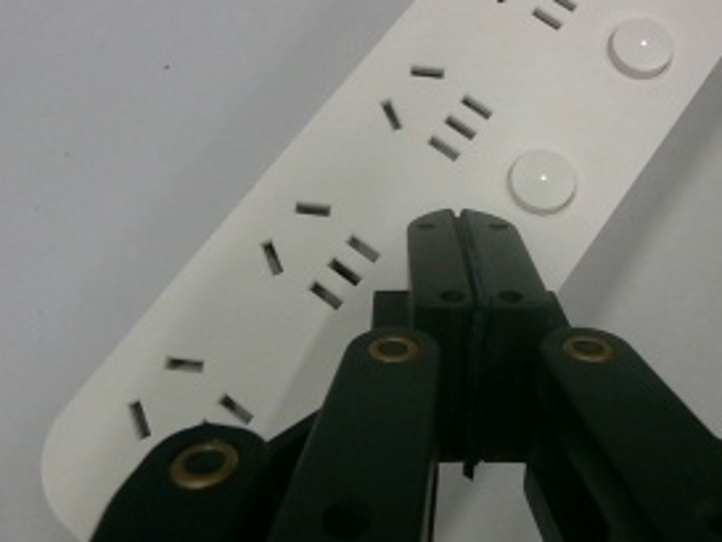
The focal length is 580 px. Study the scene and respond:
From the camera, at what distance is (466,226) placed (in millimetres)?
106

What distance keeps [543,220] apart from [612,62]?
0.143 feet

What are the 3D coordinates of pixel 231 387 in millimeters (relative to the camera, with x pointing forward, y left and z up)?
(121, 26, -24)

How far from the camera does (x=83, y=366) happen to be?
0.157 meters

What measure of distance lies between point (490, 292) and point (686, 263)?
95 millimetres

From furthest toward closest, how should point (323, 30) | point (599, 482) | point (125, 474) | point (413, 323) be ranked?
point (323, 30) > point (125, 474) > point (413, 323) > point (599, 482)

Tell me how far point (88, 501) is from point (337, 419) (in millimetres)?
79

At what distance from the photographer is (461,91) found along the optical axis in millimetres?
132

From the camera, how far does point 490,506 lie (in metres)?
0.138

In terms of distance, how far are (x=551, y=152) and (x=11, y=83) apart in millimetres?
157

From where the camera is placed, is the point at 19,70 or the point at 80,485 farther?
the point at 19,70

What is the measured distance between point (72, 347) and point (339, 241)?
82 millimetres

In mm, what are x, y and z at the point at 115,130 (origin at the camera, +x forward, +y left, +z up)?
(173, 70, 40)

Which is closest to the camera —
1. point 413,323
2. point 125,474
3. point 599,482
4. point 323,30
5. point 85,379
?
point 599,482

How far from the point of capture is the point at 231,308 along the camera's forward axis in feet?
0.410

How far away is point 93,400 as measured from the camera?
0.402 ft

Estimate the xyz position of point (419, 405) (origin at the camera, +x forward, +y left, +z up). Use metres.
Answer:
(0.066, -0.007, -0.016)

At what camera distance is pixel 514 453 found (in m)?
0.084

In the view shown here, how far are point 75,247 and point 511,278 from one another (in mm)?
128

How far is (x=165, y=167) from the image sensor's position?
16.9 cm

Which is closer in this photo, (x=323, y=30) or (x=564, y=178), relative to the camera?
(x=564, y=178)

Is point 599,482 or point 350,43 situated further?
point 350,43

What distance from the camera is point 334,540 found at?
0.050 metres
